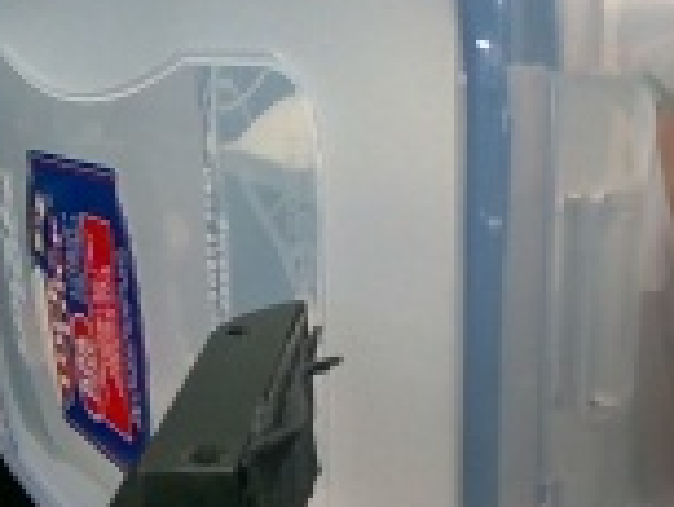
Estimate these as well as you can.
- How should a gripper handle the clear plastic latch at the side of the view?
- Pull or push it gently by its edge, without twisting, so the thin plastic doesn't crack.
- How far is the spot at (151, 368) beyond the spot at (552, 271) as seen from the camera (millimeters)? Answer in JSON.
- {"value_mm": 105}
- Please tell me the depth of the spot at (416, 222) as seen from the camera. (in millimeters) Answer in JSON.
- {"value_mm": 94}
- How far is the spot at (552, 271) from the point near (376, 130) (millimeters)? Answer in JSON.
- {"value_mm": 25}
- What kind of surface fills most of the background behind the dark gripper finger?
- Pale, translucent plastic
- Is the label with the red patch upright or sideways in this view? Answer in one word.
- Sideways
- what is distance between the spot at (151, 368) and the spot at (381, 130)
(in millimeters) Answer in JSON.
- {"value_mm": 105}
